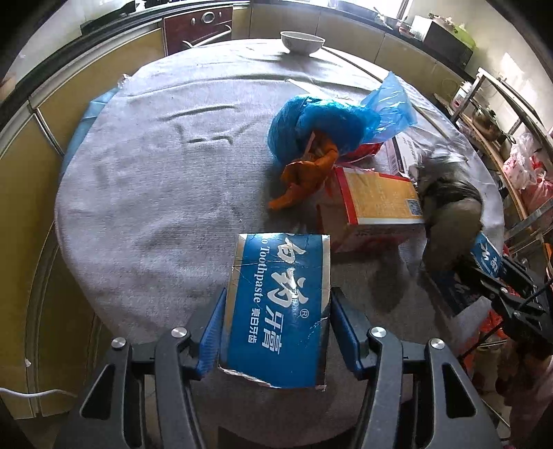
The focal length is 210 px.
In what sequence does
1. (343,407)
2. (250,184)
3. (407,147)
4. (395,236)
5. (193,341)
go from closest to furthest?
(193,341)
(343,407)
(395,236)
(250,184)
(407,147)

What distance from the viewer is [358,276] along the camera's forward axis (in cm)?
16.5

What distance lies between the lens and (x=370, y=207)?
0.14 metres

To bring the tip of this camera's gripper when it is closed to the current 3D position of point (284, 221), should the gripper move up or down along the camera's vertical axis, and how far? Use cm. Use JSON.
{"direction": "up", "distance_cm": 4.8}

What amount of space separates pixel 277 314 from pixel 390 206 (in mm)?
112

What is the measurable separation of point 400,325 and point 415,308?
0.99 inches

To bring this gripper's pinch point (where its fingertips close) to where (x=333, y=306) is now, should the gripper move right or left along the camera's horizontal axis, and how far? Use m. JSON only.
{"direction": "right", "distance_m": 0.030}

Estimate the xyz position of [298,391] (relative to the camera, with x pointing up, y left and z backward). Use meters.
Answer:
(-0.111, -0.016, -0.123)

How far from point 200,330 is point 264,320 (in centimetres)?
3.3

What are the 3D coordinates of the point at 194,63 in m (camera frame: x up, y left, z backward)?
(0.384, 0.180, -0.323)

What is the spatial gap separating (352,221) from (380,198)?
0.115 ft

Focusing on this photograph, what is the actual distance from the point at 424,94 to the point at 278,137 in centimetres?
165.0

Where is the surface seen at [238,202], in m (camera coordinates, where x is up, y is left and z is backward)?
(0.030, 0.032, -0.181)

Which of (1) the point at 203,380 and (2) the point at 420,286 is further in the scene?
(2) the point at 420,286

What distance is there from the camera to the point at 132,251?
150mm

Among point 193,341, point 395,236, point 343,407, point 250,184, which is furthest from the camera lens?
point 250,184

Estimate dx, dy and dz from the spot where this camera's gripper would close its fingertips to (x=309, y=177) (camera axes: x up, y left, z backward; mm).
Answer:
(73, -22, -2)

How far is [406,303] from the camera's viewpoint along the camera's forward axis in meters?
0.16

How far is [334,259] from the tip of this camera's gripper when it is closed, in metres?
0.06

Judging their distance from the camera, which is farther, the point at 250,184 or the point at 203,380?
the point at 250,184

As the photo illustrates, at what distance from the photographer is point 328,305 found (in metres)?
0.10

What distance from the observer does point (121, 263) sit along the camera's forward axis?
0.14 meters

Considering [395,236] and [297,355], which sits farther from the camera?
[395,236]

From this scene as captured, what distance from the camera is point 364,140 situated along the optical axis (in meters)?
0.13

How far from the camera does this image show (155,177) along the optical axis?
184 millimetres

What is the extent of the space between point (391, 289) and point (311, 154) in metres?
0.13

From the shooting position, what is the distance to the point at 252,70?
1.019 feet
